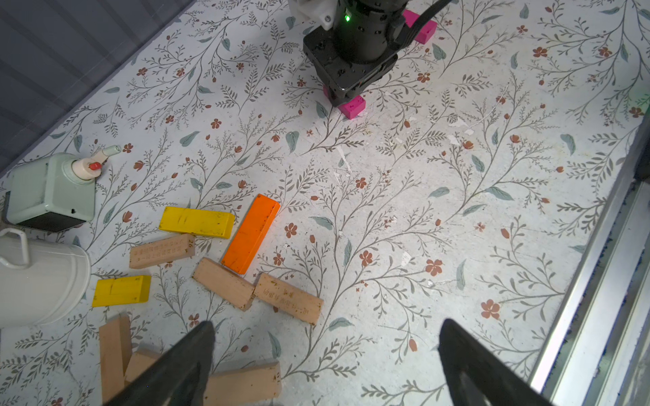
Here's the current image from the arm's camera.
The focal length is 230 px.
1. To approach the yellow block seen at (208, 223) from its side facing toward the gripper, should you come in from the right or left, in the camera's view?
right
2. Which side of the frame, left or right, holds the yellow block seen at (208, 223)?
left
